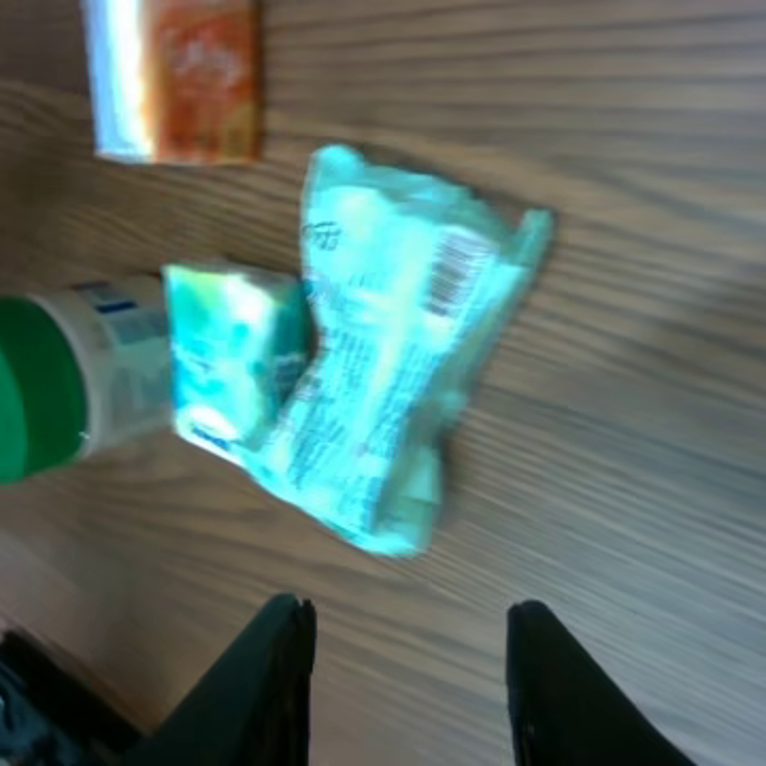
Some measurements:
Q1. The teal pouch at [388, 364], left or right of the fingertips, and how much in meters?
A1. left 0.012 m

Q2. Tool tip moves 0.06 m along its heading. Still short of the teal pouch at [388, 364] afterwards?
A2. yes

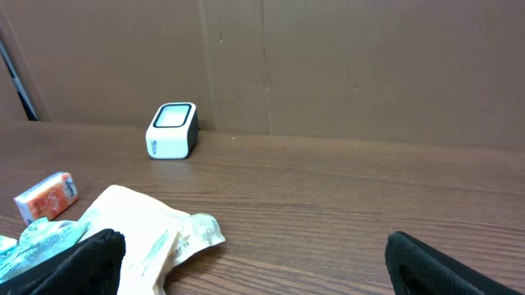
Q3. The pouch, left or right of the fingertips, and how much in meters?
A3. left 0.150 m

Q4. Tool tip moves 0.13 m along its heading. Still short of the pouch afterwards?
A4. yes

